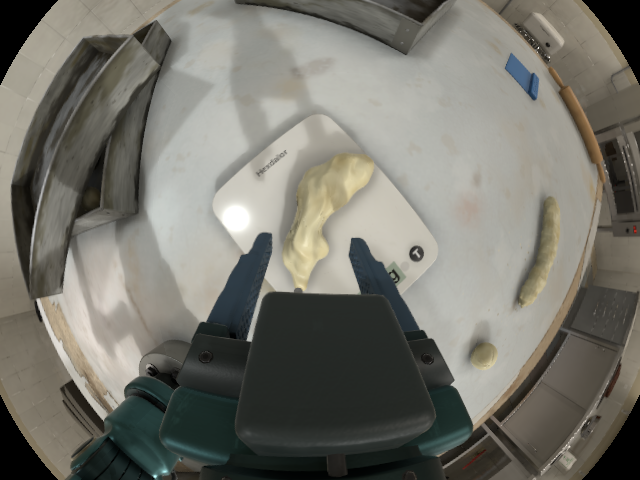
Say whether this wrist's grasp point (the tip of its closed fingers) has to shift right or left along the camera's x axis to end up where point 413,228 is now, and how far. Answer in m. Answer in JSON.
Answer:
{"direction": "right", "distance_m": 0.108}

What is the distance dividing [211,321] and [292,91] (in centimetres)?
27.7

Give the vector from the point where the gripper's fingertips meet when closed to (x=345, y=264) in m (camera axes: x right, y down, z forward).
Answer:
(0.033, 0.021, 0.048)

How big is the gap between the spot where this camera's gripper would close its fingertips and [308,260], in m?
0.027

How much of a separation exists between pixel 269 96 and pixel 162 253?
251mm

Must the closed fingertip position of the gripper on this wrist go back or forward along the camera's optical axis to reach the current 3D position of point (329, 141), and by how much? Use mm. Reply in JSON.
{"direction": "forward", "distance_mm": 47}

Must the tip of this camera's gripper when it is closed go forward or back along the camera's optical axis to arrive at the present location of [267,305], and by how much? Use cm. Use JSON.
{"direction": "back", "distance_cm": 12.4}

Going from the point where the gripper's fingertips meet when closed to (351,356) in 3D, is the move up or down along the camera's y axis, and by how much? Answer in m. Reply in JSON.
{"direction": "down", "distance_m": 0.017}

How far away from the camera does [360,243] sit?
156mm

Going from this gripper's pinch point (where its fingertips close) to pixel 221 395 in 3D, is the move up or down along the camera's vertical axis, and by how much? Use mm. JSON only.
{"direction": "down", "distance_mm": 36}

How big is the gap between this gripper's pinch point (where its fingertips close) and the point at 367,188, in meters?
0.094

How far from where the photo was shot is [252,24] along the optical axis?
230 millimetres

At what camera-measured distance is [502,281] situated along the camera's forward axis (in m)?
0.238

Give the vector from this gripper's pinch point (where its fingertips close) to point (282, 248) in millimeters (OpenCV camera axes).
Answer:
(-31, 5, 47)

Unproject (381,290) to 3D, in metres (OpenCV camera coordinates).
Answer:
(0.032, 0.026, 0.105)

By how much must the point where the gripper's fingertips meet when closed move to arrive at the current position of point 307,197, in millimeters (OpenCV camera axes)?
(-4, -40, 12)

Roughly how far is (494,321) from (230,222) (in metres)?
0.396

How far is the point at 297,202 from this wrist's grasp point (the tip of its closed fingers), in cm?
5.5

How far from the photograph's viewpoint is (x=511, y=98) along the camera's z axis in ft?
0.779

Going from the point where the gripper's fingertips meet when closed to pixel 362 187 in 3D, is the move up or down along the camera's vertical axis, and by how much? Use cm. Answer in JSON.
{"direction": "up", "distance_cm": 5.7}
